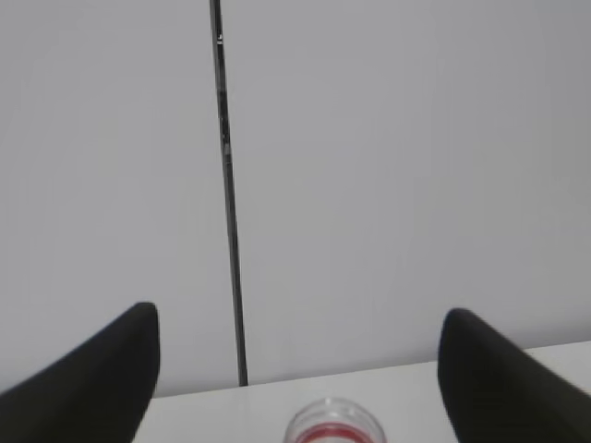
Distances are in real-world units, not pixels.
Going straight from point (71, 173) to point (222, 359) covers 213 mm.
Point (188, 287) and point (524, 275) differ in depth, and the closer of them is point (188, 287).
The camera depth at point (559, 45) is 373 mm.
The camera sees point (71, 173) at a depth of 339 mm.
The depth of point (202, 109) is 337 mm.
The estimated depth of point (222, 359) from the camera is 428 mm.
